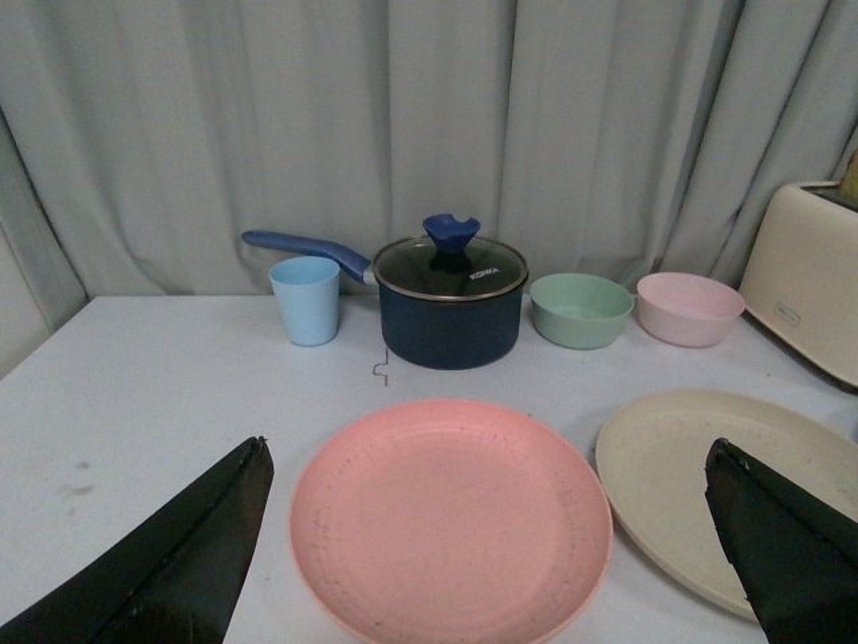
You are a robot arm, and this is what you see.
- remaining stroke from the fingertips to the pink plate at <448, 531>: 7.5in
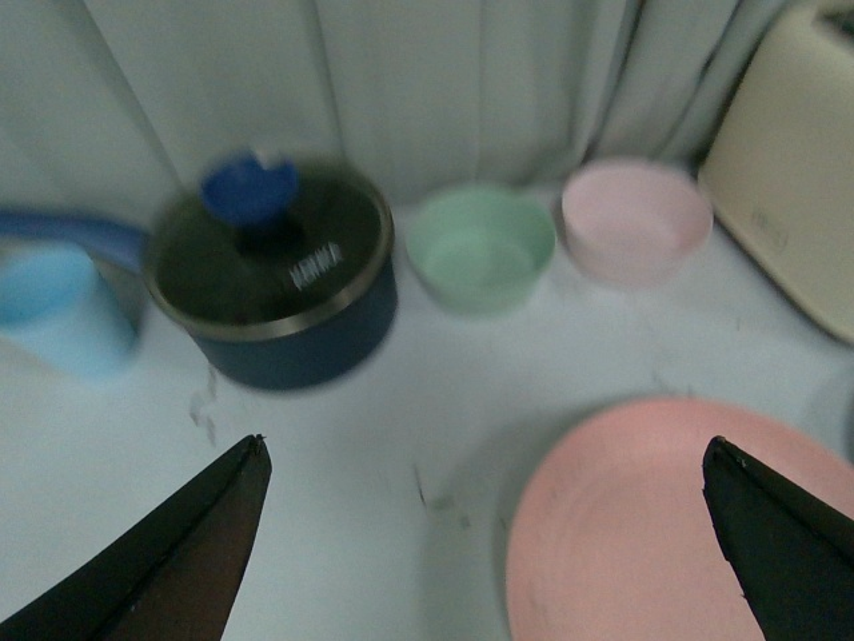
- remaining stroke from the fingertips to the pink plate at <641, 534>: 5.2in
